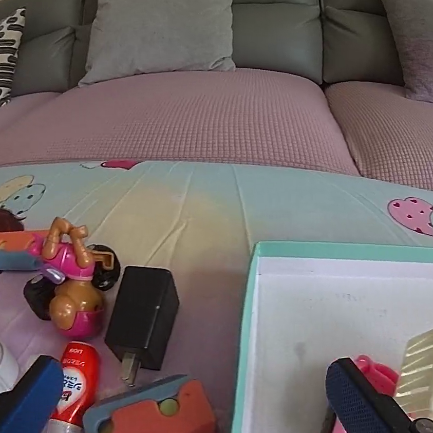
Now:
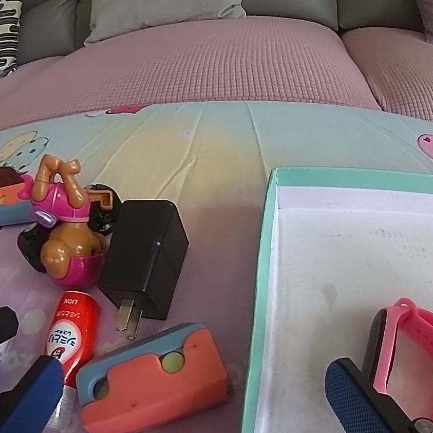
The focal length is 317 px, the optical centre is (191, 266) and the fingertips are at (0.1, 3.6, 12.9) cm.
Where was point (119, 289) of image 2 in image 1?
[123, 345]
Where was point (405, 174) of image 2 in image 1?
[373, 246]
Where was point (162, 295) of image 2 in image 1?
[158, 349]
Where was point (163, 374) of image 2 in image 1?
[161, 416]
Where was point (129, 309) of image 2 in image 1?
[130, 361]
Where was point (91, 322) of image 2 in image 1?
[94, 369]
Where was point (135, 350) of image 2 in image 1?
[135, 396]
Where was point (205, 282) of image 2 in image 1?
[194, 338]
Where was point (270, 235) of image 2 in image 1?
[252, 301]
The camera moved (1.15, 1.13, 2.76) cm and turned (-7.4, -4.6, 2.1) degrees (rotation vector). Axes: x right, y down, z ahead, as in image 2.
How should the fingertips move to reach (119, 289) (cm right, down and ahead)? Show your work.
Match in image 1: (123, 345)
Lens distortion: small
Without the rotation = (123, 345) rotated by (7.4, 4.6, -2.1) degrees = (153, 304)
Disparity in x = 153 - 119 = 34 px
Pixels from centre = 153 - 191 = -38 px
Depth = (focal length * move right - pixels from centre * move ahead) / disparity = (317 * 1.15 - (-38) * 2.76) / 34 = (364.55 - (-104.88)) / 34 = 469.43 / 34 = 13.8 cm
Right of the camera = (x - centre x) * depth / focal length = (119 - 191) * 13.8 / 317 = -3.1 cm
Down from the camera = (y - centre y) * depth / focal length = (289 - 266) * 13.8 / 317 = 1.0 cm
From the fingertips = (right, down, depth) - fingertips = (-3.1, 1.0, 13.8) - (0.1, 3.6, 12.9) = (-3.2, -2.6, 0.9) cm
Between the fingers? no
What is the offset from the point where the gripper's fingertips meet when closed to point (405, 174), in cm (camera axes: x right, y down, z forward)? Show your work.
Match in image 1: (373, 246)
Lens distortion: too large to triangulate
Estimated depth ~ 14.7 cm
Right of the camera ~ 12.4 cm
Down from the camera ~ -5.3 cm
From the fingertips = (right, down, depth) - fingertips = (12.4, -5.3, 14.7) - (0.1, 3.6, 12.9) = (12.3, -8.9, 1.8) cm
Between the fingers? no
